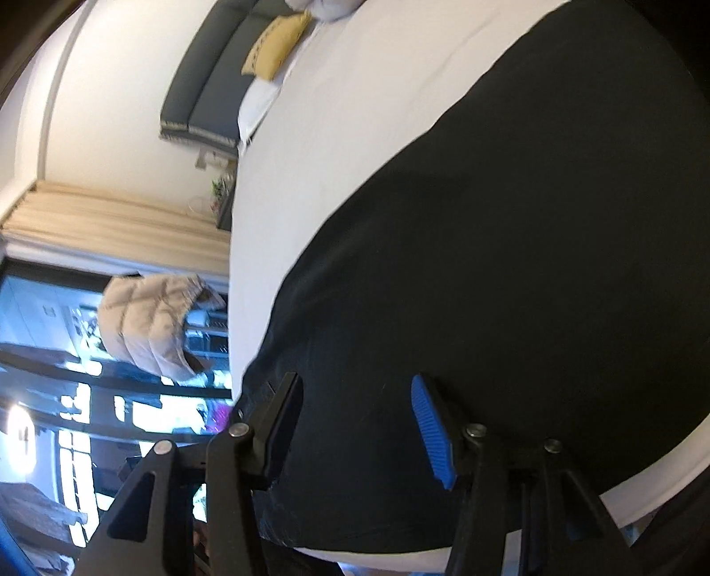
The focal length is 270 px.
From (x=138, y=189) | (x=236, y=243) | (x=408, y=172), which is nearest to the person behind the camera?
(x=408, y=172)

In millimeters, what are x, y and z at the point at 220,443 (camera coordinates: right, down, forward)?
(-44, 44, 73)

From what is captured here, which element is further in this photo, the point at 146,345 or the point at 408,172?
the point at 146,345

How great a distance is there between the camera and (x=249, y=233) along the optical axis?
57.7 centimetres

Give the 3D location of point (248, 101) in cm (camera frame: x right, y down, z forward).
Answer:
(-56.4, -108.3, 104.2)

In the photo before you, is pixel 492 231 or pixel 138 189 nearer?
pixel 492 231

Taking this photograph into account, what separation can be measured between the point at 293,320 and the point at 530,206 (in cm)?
21.6

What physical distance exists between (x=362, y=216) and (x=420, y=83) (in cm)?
15.1

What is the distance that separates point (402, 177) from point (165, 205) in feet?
7.326

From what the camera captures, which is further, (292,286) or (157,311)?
(157,311)

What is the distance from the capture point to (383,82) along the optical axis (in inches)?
9.27

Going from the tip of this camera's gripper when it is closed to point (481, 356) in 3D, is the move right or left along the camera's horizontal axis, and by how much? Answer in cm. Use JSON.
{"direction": "right", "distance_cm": 5.7}

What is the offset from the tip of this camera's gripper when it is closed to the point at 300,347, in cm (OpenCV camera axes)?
(-5.1, -0.1, 11.2)

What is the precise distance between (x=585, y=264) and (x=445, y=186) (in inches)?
3.77

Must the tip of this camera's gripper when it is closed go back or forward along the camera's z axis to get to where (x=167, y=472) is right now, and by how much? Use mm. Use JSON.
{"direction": "back", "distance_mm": 75}

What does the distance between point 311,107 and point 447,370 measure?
0.558 meters

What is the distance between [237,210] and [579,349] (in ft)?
3.192

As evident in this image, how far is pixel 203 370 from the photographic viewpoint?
1211 mm

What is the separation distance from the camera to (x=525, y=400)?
0.307 feet

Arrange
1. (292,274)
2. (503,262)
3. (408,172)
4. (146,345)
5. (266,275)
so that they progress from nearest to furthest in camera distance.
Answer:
1. (503,262)
2. (408,172)
3. (292,274)
4. (266,275)
5. (146,345)

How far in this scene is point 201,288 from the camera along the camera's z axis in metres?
1.152

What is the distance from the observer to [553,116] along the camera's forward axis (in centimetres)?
9.0

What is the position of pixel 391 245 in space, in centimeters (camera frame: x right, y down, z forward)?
(2.3, -4.2, 17.6)

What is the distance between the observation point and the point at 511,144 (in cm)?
11.2

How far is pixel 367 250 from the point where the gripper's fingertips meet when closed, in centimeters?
10.0

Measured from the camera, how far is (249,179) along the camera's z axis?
784mm

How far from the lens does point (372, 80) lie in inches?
10.07
